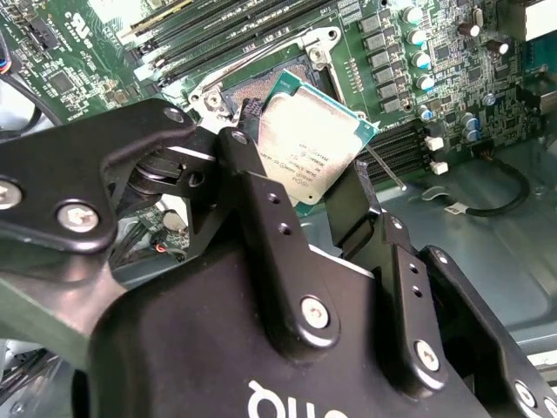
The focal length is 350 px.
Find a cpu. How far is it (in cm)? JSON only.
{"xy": [309, 144], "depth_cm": 14.6}
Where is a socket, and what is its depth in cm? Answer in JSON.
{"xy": [261, 87], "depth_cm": 22.0}
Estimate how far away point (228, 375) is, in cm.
5.6
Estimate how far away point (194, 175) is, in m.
0.111
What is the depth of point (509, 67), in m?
0.214
